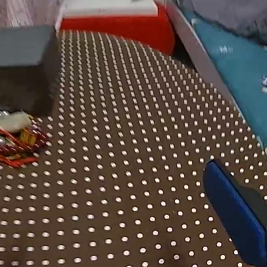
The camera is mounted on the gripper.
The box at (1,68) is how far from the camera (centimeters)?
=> 22.1 cm.
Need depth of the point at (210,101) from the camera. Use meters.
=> 0.299 m.
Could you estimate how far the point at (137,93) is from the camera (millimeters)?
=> 304 mm.
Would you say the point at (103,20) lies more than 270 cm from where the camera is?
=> No.
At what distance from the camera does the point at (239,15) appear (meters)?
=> 1.028 m.
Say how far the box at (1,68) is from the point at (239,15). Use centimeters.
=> 112.8 cm.
